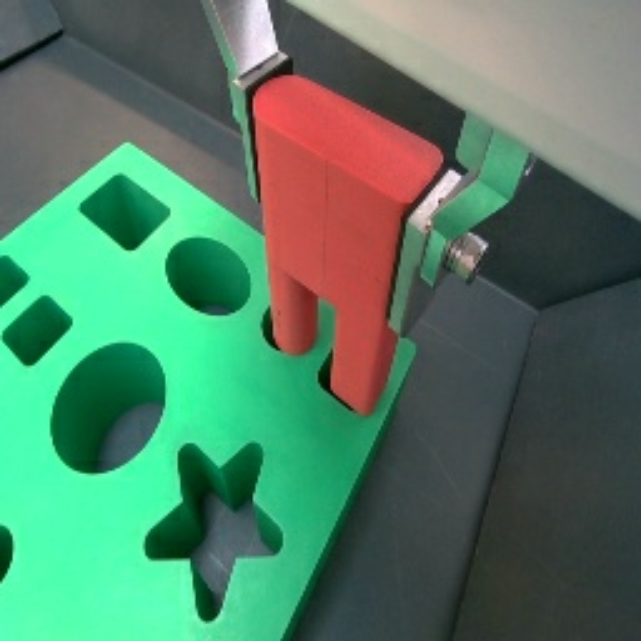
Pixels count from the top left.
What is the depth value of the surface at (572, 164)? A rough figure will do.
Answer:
3 inches
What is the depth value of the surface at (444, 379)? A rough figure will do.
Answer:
10 inches
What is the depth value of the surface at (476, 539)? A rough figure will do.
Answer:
9 inches
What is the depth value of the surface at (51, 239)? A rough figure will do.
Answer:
9 inches
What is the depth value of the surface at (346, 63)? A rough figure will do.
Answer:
11 inches
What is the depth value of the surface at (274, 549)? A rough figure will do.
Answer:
8 inches
